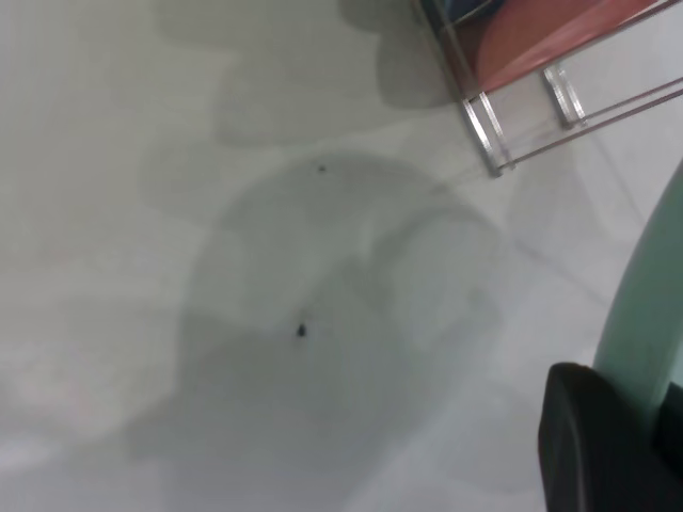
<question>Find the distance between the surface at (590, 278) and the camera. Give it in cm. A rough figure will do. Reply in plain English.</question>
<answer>The camera is 36 cm from the surface at (590, 278).</answer>
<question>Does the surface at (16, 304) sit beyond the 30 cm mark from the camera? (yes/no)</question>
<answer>no</answer>
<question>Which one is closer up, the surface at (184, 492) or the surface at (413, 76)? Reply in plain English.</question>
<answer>The surface at (184, 492) is in front.</answer>
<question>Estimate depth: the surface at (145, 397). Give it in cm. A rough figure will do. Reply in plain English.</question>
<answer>Close to 19 cm.</answer>
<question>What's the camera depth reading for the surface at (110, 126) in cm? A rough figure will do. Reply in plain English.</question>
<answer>I'd say 20 cm.</answer>
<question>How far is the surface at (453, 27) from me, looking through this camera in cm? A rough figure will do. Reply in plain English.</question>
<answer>I'd say 30 cm.</answer>
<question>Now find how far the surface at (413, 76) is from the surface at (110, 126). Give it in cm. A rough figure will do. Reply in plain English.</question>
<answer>Close to 15 cm.</answer>
